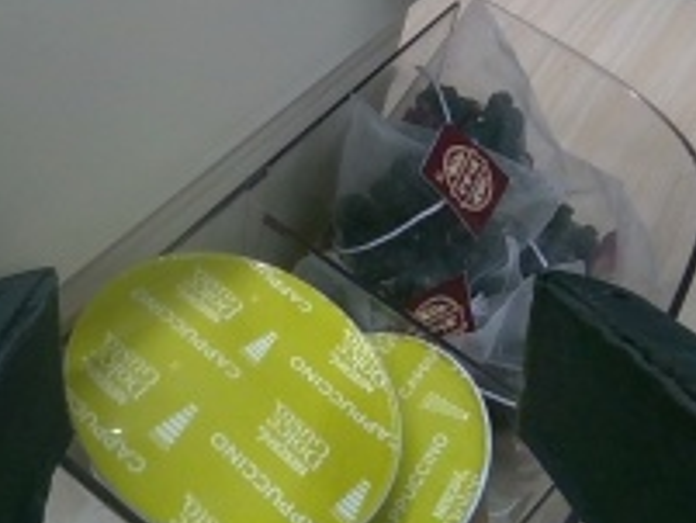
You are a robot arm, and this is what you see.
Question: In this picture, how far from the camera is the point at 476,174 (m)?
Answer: 0.177 m

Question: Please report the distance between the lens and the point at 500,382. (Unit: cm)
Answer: 15.3 cm

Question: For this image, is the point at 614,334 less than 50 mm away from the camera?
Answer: No

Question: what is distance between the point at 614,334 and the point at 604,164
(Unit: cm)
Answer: 13.0 cm

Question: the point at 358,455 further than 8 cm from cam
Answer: Yes

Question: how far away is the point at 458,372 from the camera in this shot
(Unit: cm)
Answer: 14.5 cm

